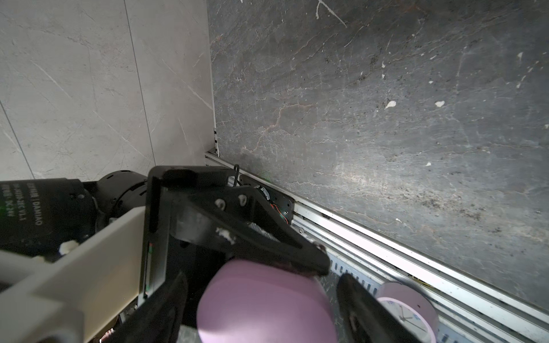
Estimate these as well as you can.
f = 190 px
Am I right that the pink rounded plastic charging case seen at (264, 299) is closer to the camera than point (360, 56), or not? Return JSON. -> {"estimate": true}
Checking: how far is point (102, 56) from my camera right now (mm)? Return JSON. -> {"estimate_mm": 464}
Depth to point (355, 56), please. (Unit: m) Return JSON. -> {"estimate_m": 0.289}
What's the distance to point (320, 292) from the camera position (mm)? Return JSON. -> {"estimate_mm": 83}
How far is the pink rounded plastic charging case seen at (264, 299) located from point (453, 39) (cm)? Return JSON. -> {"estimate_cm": 31.6}
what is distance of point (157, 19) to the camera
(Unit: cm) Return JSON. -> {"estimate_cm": 51.8}
